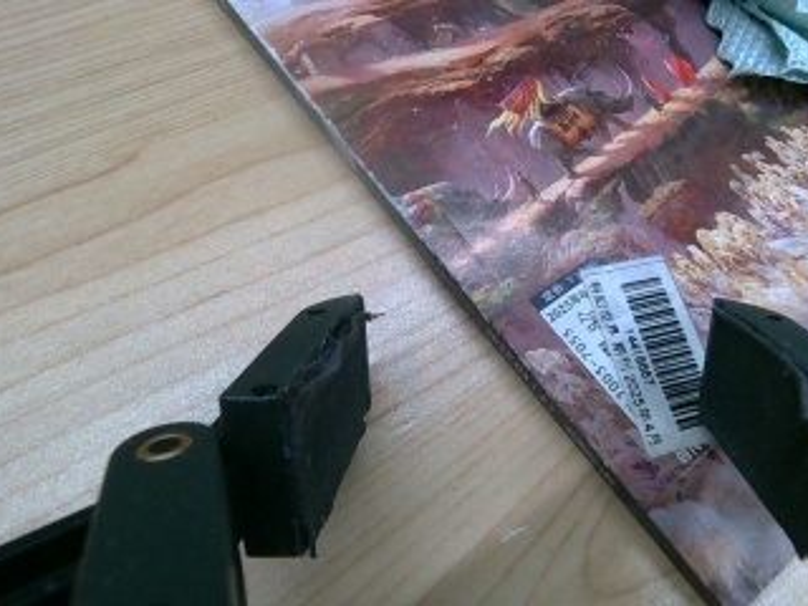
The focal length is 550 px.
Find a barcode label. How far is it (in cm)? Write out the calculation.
Location: (640, 309)
Opposite edges: (626, 264), (689, 453)
Size in the image = √((689 - 626)² + (453 - 264)²) = 199 px
Physical size ≈ 4.0 cm
Depth = focal length × physical size / size in the image = 550 × 4.0 / 199 = 11.1 cm
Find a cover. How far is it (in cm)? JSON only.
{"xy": [554, 137], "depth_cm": 13.1}
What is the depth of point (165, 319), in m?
0.108
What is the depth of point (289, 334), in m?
0.078
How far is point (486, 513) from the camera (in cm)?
9.8
